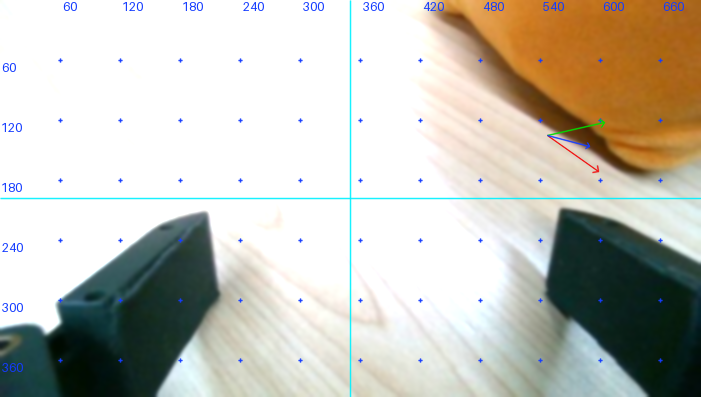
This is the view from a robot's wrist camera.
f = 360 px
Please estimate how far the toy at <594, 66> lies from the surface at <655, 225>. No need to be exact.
They're about 53 millimetres apart.
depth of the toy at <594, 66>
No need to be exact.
Depth: 94 millimetres.
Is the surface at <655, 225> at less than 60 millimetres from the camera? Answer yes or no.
no
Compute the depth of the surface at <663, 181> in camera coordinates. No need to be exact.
It's 115 millimetres away.
